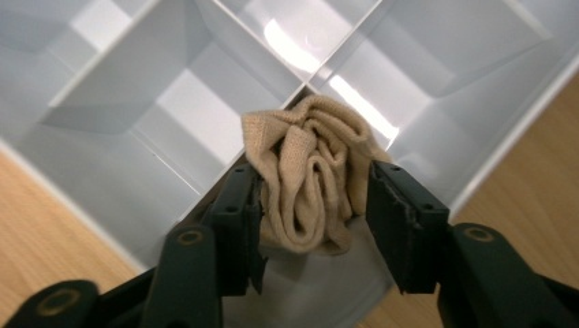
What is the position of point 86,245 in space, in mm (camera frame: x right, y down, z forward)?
(-111, 45, 161)

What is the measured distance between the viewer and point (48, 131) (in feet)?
0.35

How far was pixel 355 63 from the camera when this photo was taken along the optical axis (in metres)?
0.17

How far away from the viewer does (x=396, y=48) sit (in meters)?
0.17

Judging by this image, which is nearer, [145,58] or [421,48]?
[145,58]

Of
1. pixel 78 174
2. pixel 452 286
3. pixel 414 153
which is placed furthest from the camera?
pixel 414 153

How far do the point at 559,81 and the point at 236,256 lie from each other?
114mm

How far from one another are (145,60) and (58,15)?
66 millimetres

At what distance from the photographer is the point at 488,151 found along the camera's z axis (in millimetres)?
98

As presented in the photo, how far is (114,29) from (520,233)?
0.26 m

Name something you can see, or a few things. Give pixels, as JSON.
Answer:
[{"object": "bunched beige cloth", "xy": [312, 175]}]

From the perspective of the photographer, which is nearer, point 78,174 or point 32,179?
point 78,174

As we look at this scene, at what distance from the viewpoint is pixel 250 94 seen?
6.38 inches

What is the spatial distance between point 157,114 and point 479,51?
166 mm

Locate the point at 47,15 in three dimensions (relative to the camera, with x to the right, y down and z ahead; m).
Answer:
(-0.120, -0.073, 0.146)

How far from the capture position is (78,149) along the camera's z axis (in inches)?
4.51

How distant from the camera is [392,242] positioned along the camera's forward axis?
0.251 feet

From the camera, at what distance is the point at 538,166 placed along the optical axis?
0.562 feet
